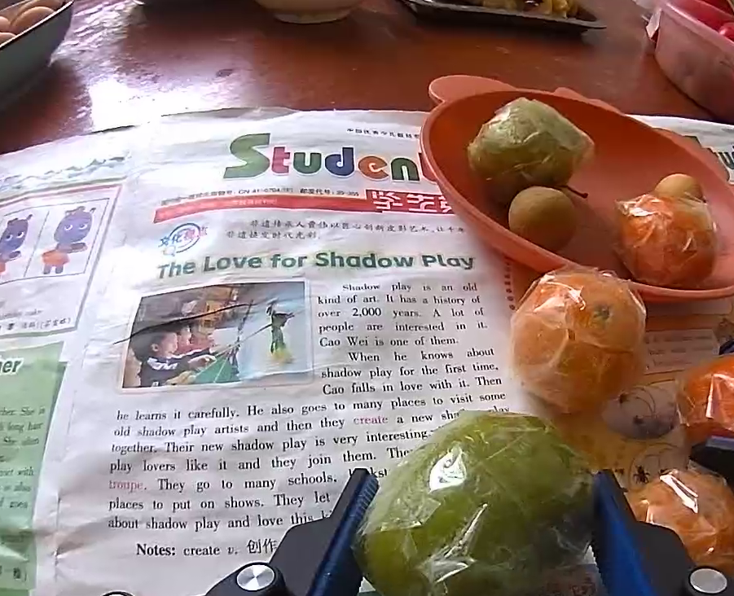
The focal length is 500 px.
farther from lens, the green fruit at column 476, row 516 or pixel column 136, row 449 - pixel column 136, row 449
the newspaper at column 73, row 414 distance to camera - 0.134 metres
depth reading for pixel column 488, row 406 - 0.143 metres
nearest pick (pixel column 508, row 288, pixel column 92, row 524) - pixel column 92, row 524
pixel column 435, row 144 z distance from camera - 0.191 metres
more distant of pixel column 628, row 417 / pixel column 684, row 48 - pixel column 684, row 48
